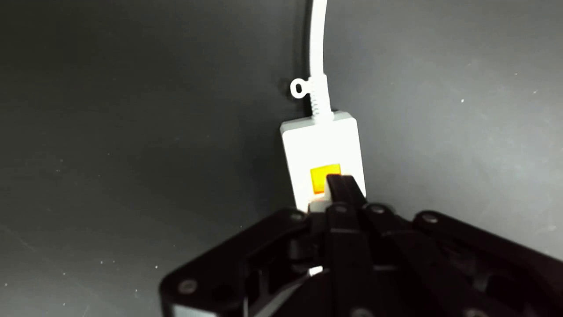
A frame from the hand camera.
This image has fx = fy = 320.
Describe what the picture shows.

A black gripper is over a white device that has a yellow-orange patch and a white cable, lying on a dark speckled surface.

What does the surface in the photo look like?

A dark, smooth surface with small specks

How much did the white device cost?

I can't tell its price from the photo.

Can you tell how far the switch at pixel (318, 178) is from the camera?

Approx. 22.4 cm

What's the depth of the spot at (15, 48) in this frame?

Approx. 22.2 cm

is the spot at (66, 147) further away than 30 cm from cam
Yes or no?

No

